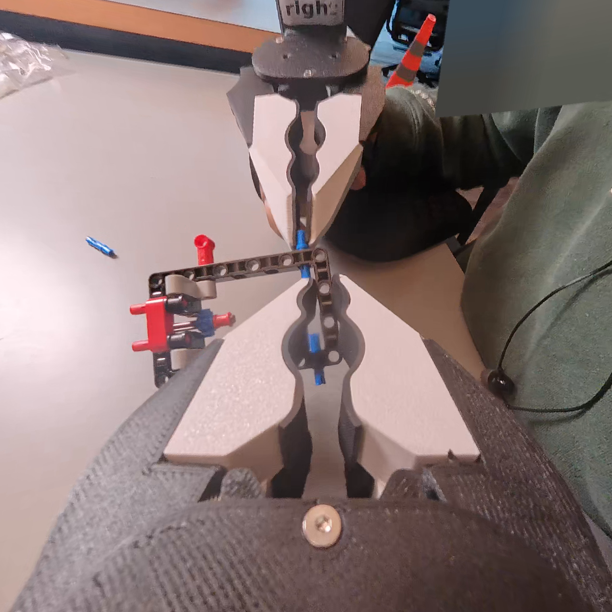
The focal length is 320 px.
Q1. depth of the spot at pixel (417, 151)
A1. Approx. 12.3 in

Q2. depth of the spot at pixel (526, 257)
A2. Approx. 8.4 in

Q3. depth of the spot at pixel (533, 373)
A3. Approx. 7.5 in

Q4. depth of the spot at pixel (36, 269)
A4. Approx. 9.1 in

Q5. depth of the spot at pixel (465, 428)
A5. Approx. 2.6 in

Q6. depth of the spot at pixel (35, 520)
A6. Approx. 5.7 in

